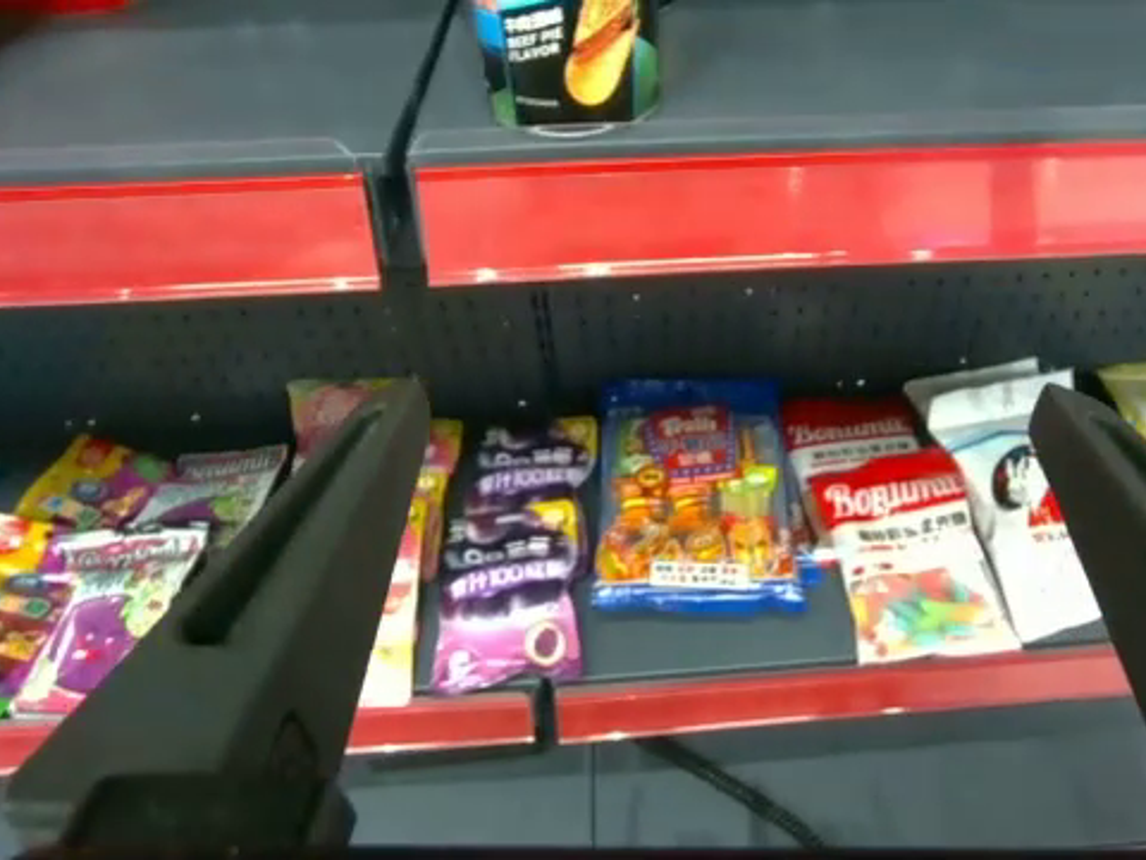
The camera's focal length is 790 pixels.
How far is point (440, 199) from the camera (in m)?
0.269
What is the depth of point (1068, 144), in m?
0.274
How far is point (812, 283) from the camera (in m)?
0.691
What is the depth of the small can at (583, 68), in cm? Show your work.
Actual size ≈ 6.0 cm
Edge pixels: (485, 68), (657, 68)
Size in the image = 657 − 485 = 172 px
Depth = focal length × actual size / size in the image = 790 × 6.0 / 172 = 27.6 cm
